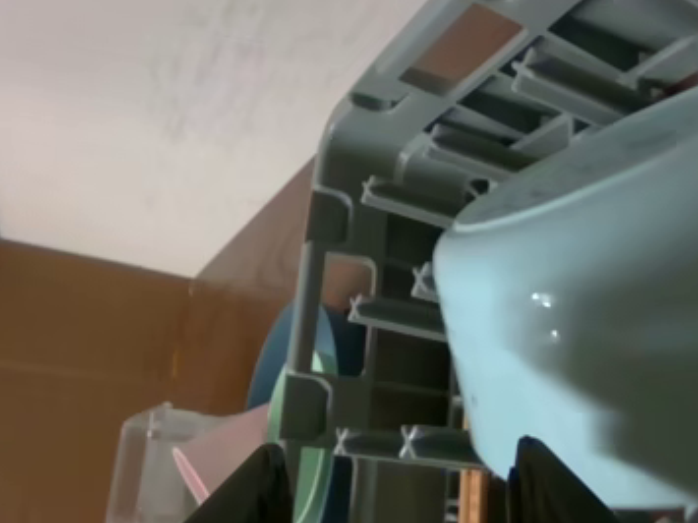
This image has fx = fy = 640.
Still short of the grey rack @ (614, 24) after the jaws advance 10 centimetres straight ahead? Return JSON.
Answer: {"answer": true}
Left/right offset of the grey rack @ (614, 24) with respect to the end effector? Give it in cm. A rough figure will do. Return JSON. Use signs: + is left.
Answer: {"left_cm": -8}
